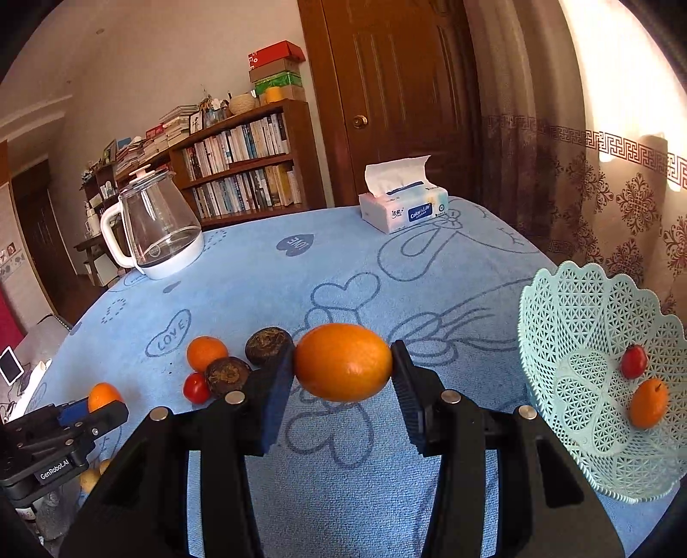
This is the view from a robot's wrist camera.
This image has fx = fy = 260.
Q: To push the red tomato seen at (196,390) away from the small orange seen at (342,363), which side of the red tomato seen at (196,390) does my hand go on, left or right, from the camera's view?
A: right
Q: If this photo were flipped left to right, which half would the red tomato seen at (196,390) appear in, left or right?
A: right
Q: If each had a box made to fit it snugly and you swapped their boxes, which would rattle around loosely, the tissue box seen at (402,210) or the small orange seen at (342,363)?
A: the small orange
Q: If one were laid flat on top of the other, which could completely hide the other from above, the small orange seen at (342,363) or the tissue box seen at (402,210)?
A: the tissue box
